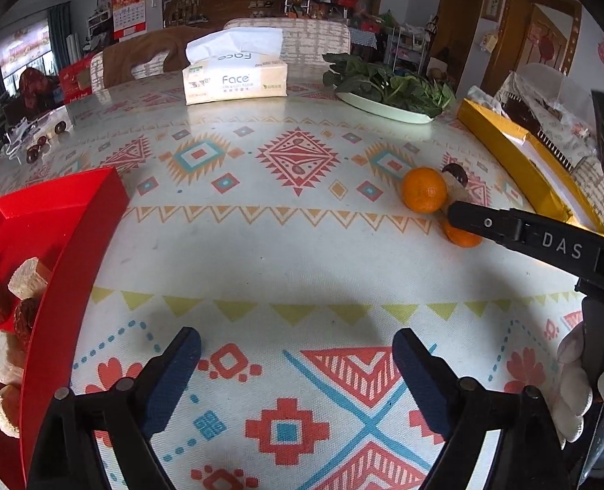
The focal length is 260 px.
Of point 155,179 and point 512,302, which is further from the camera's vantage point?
point 155,179

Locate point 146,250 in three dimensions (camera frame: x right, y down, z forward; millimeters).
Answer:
(-101, 3, 143)

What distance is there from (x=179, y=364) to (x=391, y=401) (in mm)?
99

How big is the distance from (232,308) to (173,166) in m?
0.150

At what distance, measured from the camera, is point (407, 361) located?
0.298 ft

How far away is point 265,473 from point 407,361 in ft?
0.263

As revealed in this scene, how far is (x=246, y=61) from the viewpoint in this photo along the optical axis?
0.873 feet

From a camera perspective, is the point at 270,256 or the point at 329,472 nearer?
the point at 329,472

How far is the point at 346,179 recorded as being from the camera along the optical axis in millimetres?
202

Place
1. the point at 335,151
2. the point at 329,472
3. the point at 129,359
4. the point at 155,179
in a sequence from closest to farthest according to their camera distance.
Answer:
1. the point at 329,472
2. the point at 129,359
3. the point at 155,179
4. the point at 335,151

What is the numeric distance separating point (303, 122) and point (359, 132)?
0.208 feet

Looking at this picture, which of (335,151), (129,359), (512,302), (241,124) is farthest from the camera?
(241,124)

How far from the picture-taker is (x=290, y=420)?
0.095m

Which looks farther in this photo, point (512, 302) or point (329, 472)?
point (512, 302)

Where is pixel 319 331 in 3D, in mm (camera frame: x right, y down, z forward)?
(9, 43, 123)

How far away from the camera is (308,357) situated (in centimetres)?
11.4

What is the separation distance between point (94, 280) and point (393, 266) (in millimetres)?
195

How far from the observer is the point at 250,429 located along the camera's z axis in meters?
0.090

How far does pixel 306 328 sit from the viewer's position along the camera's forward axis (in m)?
0.124

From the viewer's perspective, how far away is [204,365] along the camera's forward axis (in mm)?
106

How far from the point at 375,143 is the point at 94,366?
0.304 meters

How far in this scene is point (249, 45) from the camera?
265 mm

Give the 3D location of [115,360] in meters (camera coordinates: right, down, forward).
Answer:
(-0.100, 0.060, 0.098)
